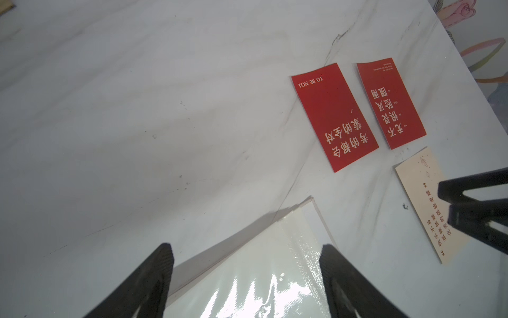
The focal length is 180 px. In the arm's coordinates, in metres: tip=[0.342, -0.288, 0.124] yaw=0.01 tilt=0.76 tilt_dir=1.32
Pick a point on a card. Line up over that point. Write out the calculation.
Card: pixel (336, 117)
Spot straight below the gripper: (228, 230)
Error right in the image ≈ 0.157 m
Error up in the image ≈ 0.143 m
Image right, in the arm's axes = (cos(yaw), sin(yaw)) = (cos(0.01), sin(0.01)) = (1.000, 0.010)
Image up, in the arm's axes = (-sin(yaw), cos(yaw)) = (-0.010, 1.000)
Move = error right × image right + error up × image up = 0.157 × (1.000, 0.010) + 0.143 × (-0.010, 1.000) = (0.156, 0.145) m
Target = tip + move = (0.342, -0.288) + (0.156, 0.145) = (0.498, -0.143) m
Distance to move = √(0.156² + 0.145²) = 0.213 m
Already lined up (within 0.02 m)? 0.213 ≥ 0.02, so no
